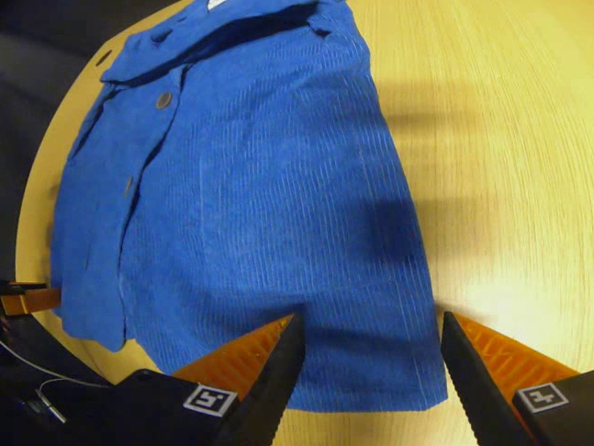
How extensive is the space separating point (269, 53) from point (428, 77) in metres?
0.153

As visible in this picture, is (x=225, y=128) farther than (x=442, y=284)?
Yes

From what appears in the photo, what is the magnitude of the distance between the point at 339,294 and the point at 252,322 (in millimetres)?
58

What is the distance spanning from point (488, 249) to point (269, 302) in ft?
0.434

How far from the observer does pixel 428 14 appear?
206mm

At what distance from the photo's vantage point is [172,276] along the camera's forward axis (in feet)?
0.649

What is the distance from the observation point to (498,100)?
157mm

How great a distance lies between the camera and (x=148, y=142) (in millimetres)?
255

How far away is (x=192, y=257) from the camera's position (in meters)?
0.197

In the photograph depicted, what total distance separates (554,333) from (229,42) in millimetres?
411

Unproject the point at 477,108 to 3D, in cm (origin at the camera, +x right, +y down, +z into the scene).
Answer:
(12.2, -9.2, 16.2)

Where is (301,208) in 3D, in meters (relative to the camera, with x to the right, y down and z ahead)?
(0.003, -0.010, 0.178)

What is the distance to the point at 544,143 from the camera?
0.137m

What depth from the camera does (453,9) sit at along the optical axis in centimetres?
19.9

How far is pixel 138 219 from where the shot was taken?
22.6 cm

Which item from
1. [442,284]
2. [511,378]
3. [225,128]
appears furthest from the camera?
[225,128]

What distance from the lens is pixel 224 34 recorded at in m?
0.257

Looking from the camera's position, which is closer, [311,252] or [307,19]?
[311,252]

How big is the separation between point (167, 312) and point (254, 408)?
0.136m

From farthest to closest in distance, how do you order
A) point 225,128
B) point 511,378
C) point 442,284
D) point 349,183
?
point 225,128
point 349,183
point 442,284
point 511,378

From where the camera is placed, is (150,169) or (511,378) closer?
(511,378)

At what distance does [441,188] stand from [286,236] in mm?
98

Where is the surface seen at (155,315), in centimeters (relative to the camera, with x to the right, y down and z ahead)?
(-10.9, 7.7, 19.3)
